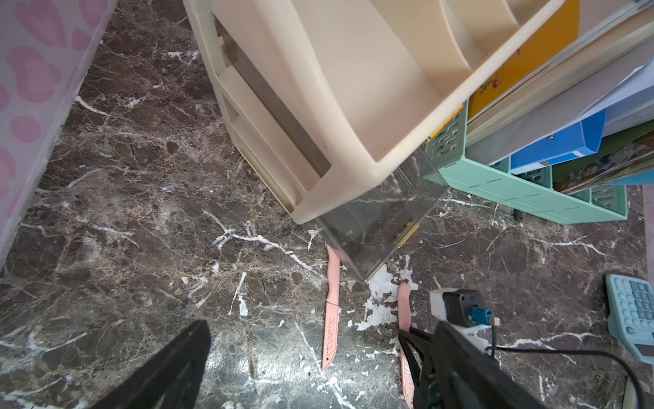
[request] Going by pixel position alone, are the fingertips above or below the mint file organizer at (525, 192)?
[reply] below
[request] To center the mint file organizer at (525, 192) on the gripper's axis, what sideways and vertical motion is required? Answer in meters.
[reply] right 0.333, down 0.063
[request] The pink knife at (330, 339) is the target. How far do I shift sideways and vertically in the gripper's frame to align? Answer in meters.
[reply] right 0.016, down 0.226
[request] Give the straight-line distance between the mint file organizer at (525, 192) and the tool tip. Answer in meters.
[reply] 0.435
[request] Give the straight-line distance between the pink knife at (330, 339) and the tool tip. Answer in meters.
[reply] 0.271
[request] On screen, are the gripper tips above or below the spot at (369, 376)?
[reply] above
